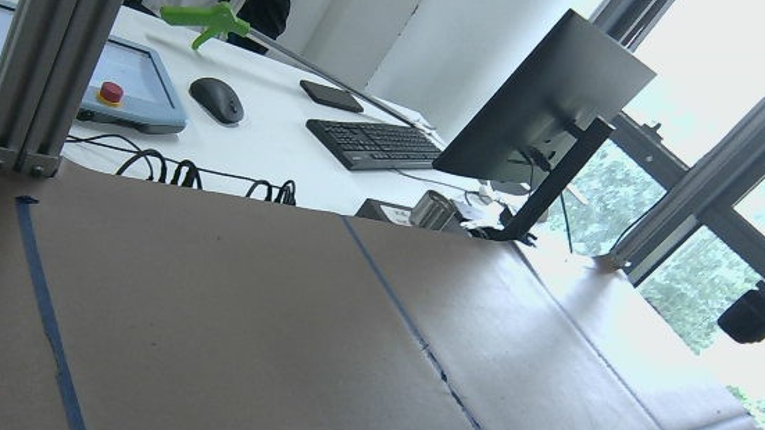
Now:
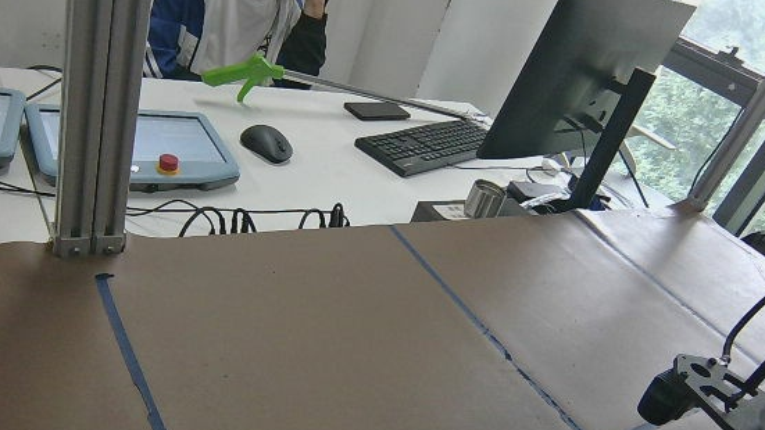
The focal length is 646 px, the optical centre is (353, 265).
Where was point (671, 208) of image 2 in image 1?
[594, 260]
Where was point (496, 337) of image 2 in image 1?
[434, 355]
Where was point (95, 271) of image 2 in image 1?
[16, 191]
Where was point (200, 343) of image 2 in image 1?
[128, 301]
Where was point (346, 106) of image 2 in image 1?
[302, 83]
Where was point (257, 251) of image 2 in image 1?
[203, 211]
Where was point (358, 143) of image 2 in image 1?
[310, 124]
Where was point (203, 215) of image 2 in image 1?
[144, 159]
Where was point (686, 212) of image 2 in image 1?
[606, 267]
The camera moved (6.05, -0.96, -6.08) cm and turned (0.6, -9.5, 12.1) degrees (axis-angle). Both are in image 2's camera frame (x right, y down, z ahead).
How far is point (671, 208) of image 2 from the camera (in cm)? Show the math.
Same point in image 1: (594, 260)
Lens distortion: small
Without the rotation = (594, 260) rotated by (-0.6, 9.5, -12.1) degrees = (718, 200)
Parallax in x = 718 - 671 = 47 px
Pixels from centre = 718 - 353 = 365 px
Depth = (focal length * move right - pixels from centre * move ahead) / parallax = (646 * 6.05 - 365 * (-6.08)) / 47 = (3908.3 - (-2219.2)) / 47 = 6127.5 / 47 = 130.4 cm
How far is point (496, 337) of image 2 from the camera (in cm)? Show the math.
Same point in image 1: (434, 355)
Lens distortion: small
Without the rotation = (434, 355) rotated by (-0.6, 9.5, -12.1) degrees = (564, 334)
Parallax in x = 564 - 496 = 68 px
Pixels from centre = 564 - 353 = 211 px
Depth = (focal length * move right - pixels from centre * move ahead) / parallax = (646 * 6.05 - 211 * (-6.08)) / 68 = (3908.3 - (-1282.88)) / 68 = 5191.18 / 68 = 76.3 cm
